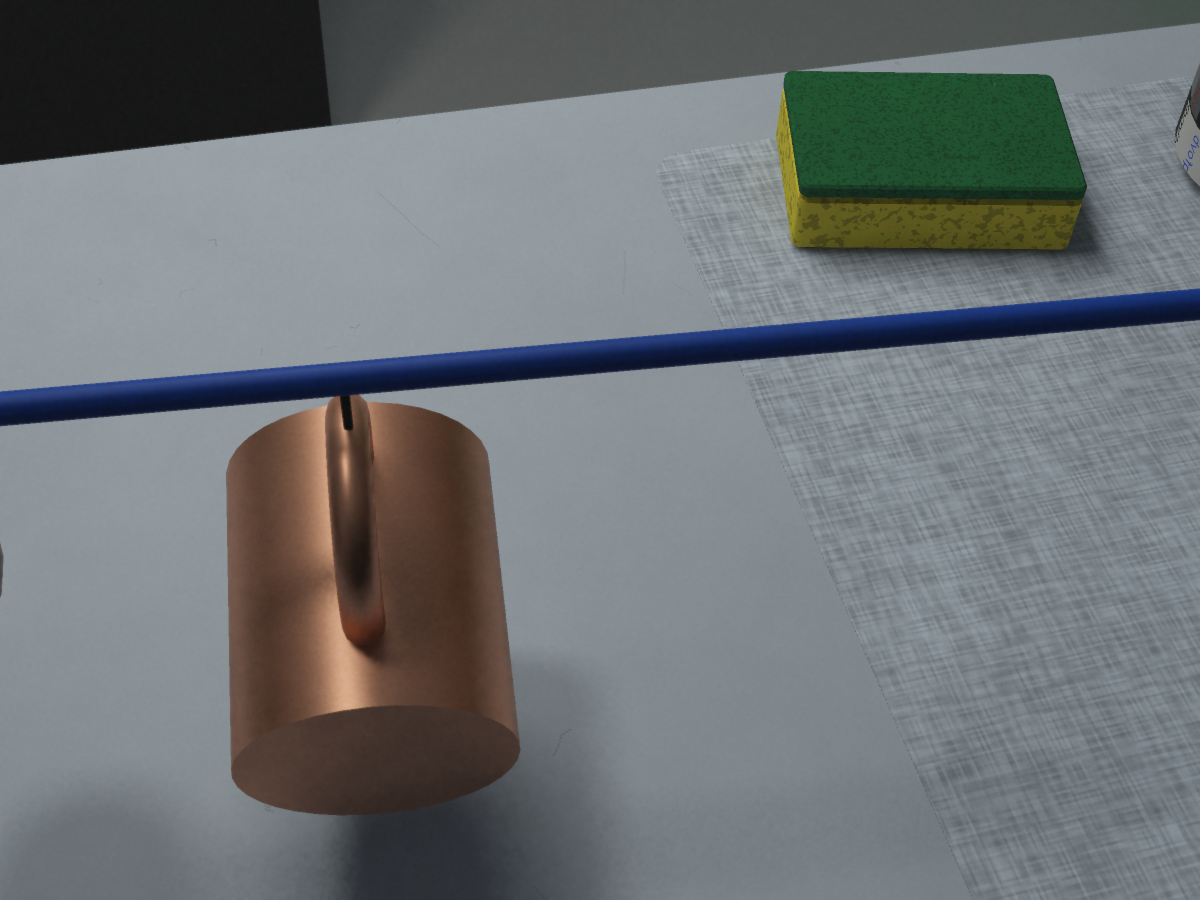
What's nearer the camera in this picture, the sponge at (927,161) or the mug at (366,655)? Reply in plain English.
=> The nearer to the camera, of the sponge at (927,161) and the mug at (366,655), is the mug.
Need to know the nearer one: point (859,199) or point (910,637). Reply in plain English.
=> Looking at point (859,199) and point (910,637), the camera sits closer to point (910,637).
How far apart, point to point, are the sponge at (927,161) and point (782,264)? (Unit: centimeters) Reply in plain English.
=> The distance from the sponge at (927,161) to point (782,264) is 6.4 cm.
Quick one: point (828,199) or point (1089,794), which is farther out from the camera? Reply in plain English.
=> Comparing point (828,199) and point (1089,794), the more distant object is point (828,199).
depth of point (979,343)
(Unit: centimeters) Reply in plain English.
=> From where the picture was taken, point (979,343) is about 61.6 cm away.
